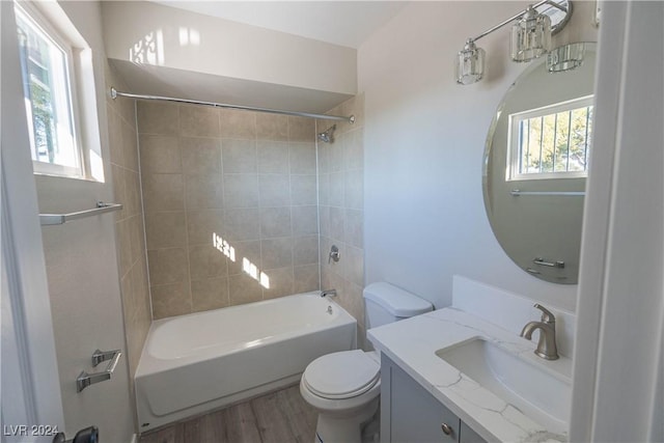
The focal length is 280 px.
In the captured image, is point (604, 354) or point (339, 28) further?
point (339, 28)

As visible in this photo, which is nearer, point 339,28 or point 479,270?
point 479,270

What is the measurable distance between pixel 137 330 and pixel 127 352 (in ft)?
1.11

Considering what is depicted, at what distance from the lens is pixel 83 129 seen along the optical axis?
1.25 meters

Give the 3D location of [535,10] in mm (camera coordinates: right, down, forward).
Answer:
(673, -695, 912)

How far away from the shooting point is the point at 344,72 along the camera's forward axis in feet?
6.68

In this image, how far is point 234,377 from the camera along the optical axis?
1.92 metres

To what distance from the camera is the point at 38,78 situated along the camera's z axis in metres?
0.98

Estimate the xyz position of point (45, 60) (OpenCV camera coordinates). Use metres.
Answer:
(-1.08, -0.61, 1.04)

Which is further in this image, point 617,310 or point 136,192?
point 136,192

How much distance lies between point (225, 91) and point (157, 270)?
5.12ft

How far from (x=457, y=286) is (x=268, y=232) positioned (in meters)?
1.86

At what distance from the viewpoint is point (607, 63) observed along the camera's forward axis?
29cm

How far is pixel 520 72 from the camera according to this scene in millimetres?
1076

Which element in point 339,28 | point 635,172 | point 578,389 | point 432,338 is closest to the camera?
point 635,172

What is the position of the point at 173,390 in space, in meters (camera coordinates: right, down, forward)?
(-1.02, 1.08, 1.77)

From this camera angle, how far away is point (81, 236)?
103 cm

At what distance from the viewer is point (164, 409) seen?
176 centimetres

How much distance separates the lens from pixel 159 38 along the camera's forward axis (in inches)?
61.6

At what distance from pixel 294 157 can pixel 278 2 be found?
1353 millimetres

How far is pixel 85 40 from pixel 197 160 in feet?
4.08

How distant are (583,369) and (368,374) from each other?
1352mm

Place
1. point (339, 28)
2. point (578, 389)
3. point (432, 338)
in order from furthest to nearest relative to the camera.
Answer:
point (339, 28)
point (432, 338)
point (578, 389)
